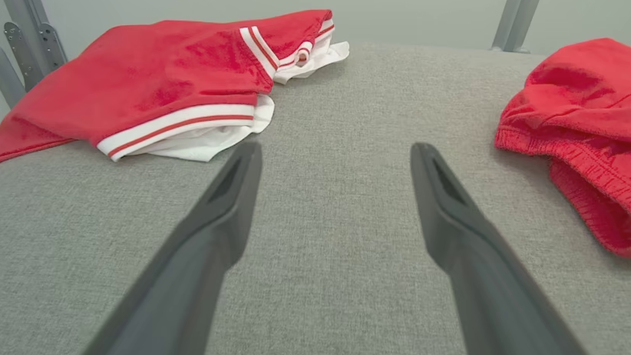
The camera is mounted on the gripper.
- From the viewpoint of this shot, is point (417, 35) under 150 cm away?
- yes
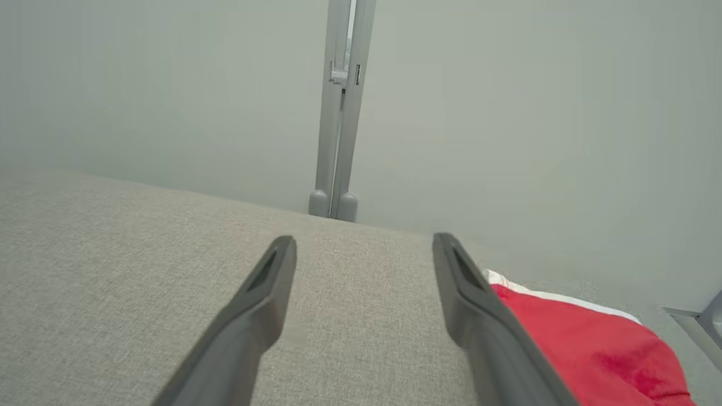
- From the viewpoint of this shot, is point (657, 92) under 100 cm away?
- yes
